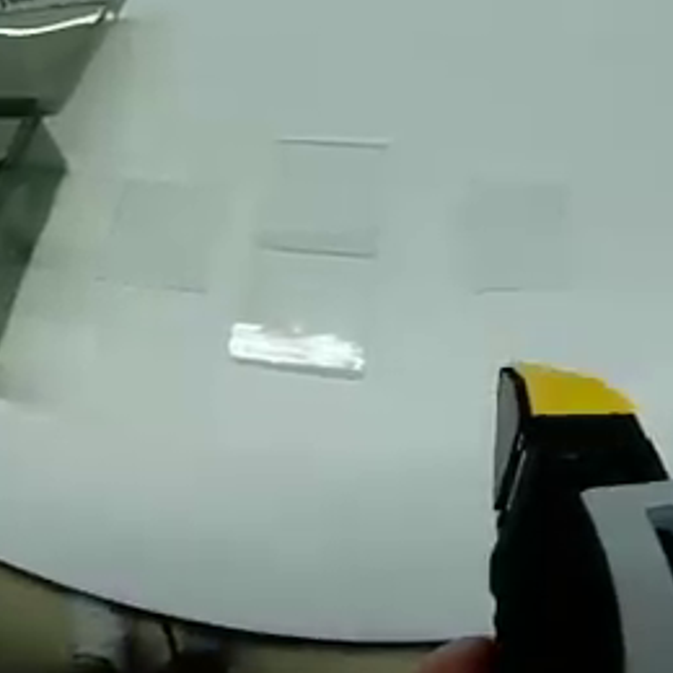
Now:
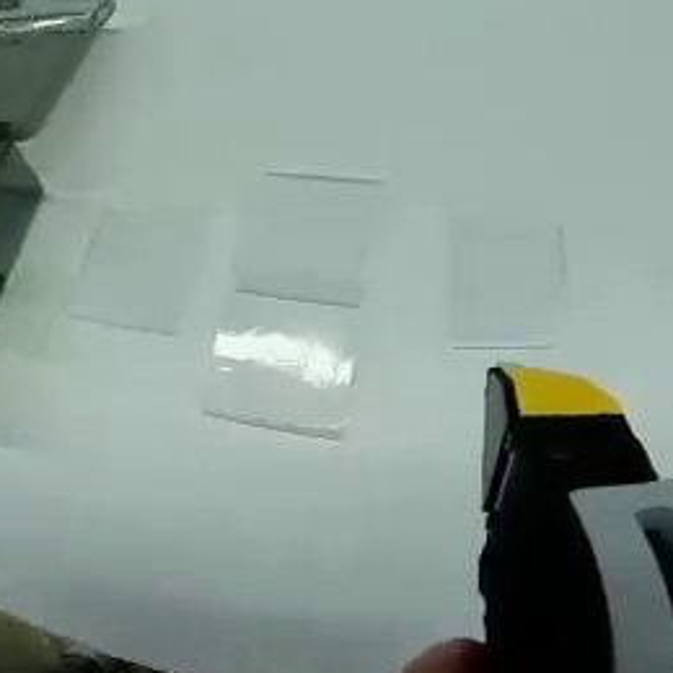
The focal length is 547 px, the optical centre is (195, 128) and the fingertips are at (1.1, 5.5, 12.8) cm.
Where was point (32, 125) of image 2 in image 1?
[58, 100]
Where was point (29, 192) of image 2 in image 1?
[53, 169]
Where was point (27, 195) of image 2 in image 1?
[50, 171]
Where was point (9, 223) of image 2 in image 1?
[33, 198]
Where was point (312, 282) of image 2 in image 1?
[328, 237]
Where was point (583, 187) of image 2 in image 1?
[575, 153]
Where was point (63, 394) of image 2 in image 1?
[90, 356]
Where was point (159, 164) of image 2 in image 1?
[177, 138]
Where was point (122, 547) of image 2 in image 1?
[156, 501]
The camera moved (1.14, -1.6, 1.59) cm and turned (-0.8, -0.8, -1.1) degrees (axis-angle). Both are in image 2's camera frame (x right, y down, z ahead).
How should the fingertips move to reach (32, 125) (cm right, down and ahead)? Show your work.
In image 1: (58, 100)
Lens distortion: small
With the camera's turn undone = (58, 100) rotated by (0.8, 0.8, 1.1) degrees = (67, 90)
Parallax in x = 67 − 32 = 35 px
Pixels from centre = 67 − 195 = -128 px
Depth = (focal length × move right − pixels from centre × move ahead) ÷ parallax = (547 × 1.14 − (-128) × 1.59) ÷ 35 = (623.58 − (-203.52)) ÷ 35 = 827.1 ÷ 35 = 23.6 cm
Right of the camera ≈ -7.3 cm
Down from the camera ≈ -0.1 cm
From the fingertips = (right, down, depth) − fingertips = (-7.3, -0.1, 23.6) − (1.1, 5.5, 12.8) = (-8.4, -5.6, 10.8) cm
If I closed now, would that point be between the fingertips? no
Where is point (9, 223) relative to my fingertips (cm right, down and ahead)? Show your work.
In image 1: (33, 198)
Lens distortion: too large to triangulate
Estimated depth ≈ 23.2 cm
Right of the camera ≈ -8.4 cm
Down from the camera ≈ 4.3 cm
From the fingertips = (right, down, depth) − fingertips = (-8.4, 4.3, 23.2) − (1.1, 5.5, 12.8) = (-9.5, -1.2, 10.4) cm
If I closed now, would that point be between the fingertips? no
